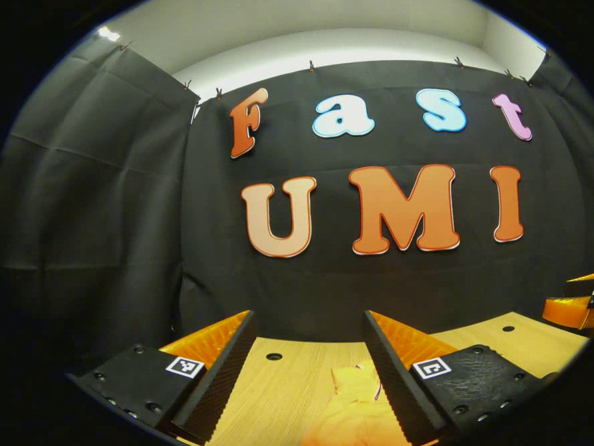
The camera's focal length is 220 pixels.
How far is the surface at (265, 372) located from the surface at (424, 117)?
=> Somewhere around 111.8 cm.
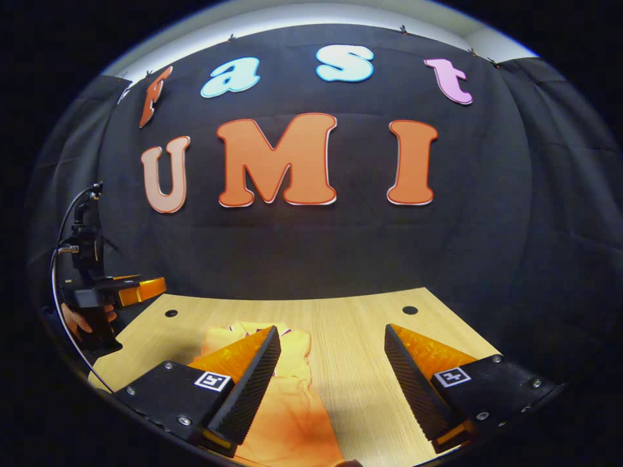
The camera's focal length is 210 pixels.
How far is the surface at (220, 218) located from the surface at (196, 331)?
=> Somewhere around 38.9 cm.
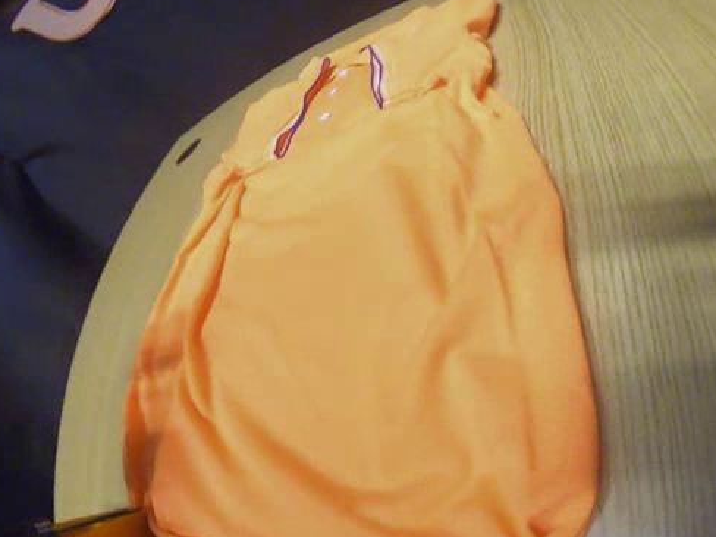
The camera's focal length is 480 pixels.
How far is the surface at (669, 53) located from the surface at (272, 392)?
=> Somewhere around 28.9 cm.
